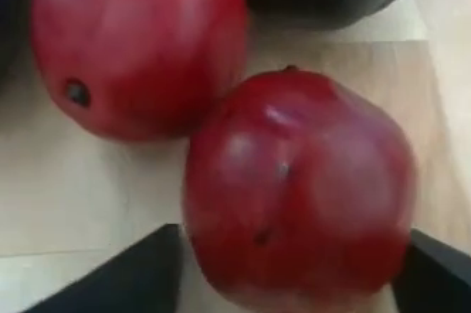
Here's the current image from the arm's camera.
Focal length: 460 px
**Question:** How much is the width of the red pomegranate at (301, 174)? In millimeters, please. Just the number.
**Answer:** 45

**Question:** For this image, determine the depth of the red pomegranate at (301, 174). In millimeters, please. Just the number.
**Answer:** 76

